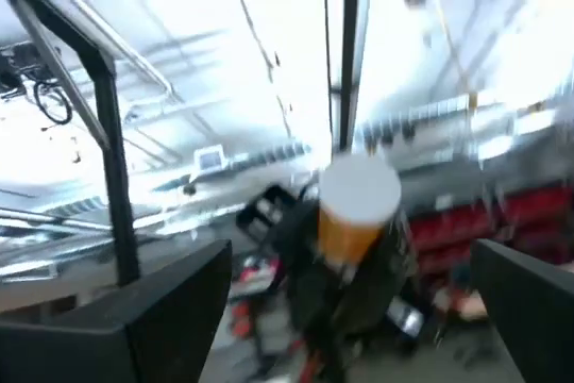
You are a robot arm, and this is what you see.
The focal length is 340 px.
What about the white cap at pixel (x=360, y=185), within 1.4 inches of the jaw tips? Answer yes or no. No
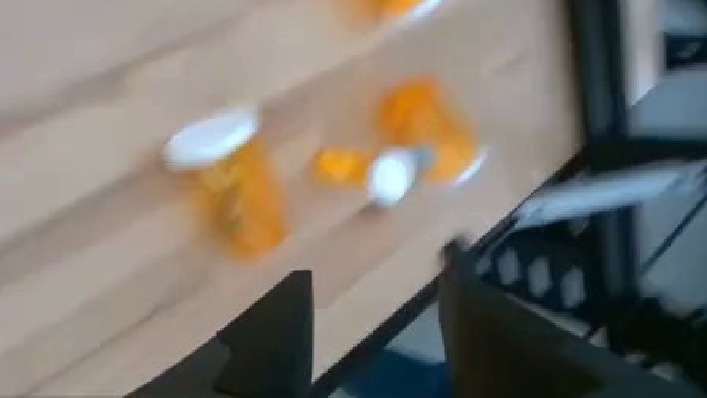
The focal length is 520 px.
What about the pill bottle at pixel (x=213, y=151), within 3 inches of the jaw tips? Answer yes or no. No
